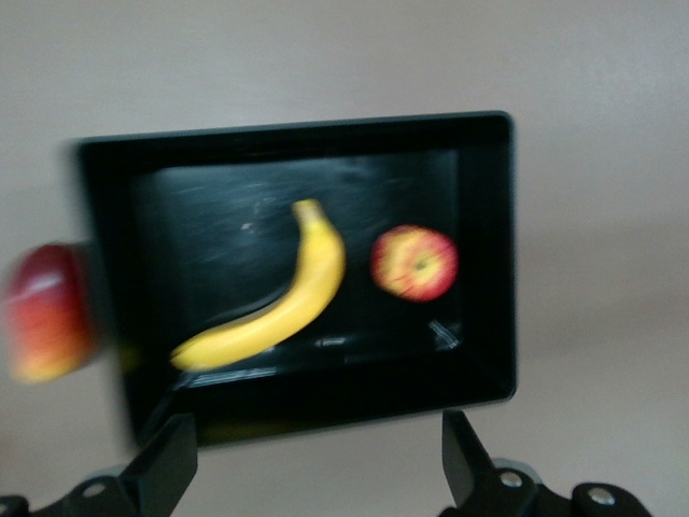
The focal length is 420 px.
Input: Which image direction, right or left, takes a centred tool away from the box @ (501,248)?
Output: Left
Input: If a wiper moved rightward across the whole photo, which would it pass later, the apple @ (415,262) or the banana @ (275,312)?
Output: The apple
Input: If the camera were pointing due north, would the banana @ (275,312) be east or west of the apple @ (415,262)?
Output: West
